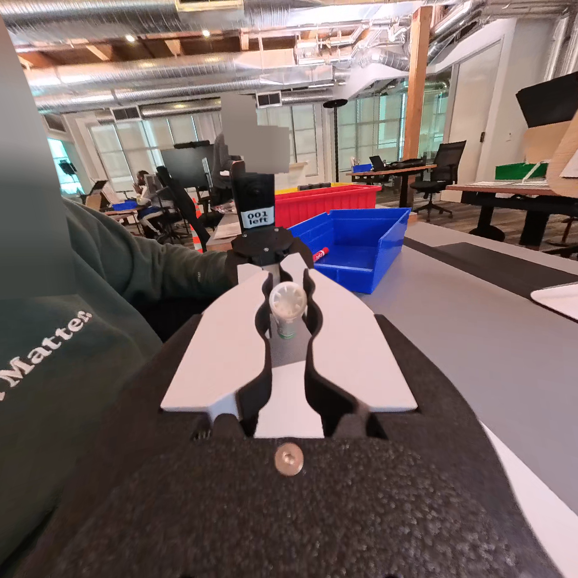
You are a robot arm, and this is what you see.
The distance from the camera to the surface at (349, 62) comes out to 4.70m.
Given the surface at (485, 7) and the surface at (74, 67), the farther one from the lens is the surface at (74, 67).
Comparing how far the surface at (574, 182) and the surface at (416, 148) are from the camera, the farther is the surface at (416, 148).
